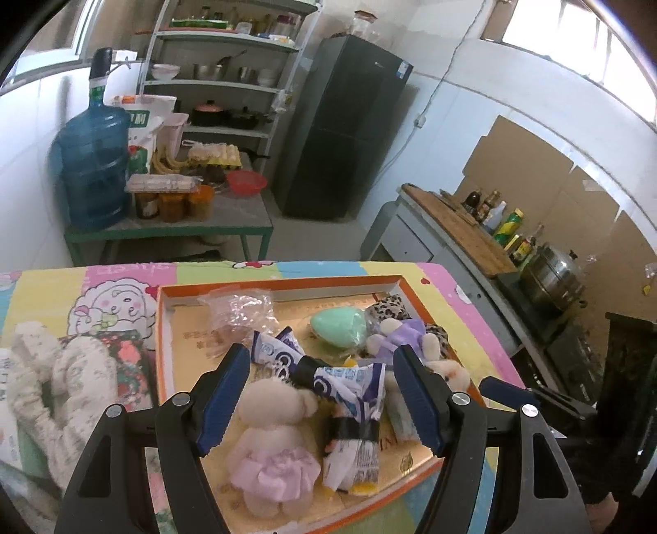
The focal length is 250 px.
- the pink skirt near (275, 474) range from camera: 12.5 centimeters.
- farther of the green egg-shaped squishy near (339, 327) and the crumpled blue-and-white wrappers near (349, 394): The green egg-shaped squishy.
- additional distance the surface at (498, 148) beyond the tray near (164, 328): 85.0 centimeters.
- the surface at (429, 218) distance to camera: 94.6 centimeters.
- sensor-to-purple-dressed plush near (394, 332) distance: 22.0 centimeters.
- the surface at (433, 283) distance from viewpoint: 42.3 centimeters.
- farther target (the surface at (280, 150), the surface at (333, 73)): The surface at (280, 150).
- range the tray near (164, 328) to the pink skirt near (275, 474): 15.3 centimeters.
